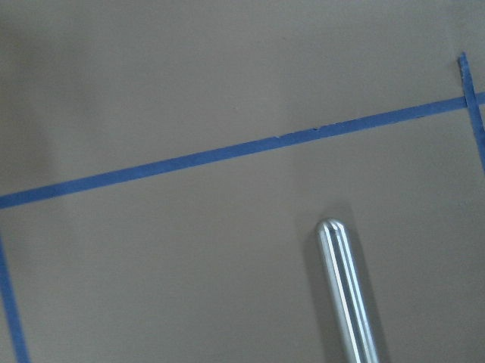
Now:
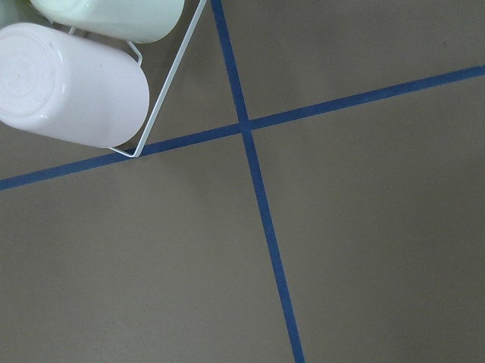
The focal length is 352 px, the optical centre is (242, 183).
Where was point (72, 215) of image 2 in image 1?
out of view
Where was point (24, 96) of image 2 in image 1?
out of view
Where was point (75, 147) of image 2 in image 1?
out of view
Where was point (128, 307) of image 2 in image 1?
out of view
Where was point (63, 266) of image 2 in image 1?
out of view
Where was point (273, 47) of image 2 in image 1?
[25, 109]
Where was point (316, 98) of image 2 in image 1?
[78, 172]
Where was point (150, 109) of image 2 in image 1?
out of view
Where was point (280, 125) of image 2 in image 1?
[31, 204]
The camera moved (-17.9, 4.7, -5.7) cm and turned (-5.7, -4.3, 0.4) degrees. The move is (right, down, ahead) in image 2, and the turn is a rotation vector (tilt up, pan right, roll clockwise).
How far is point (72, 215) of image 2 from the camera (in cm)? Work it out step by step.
In image 1: out of view, so can't triangulate
Depth by eye ≈ 35.3 cm
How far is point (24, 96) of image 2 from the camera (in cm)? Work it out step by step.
In image 1: out of view, so can't triangulate
Depth by eye ≈ 18.8 cm
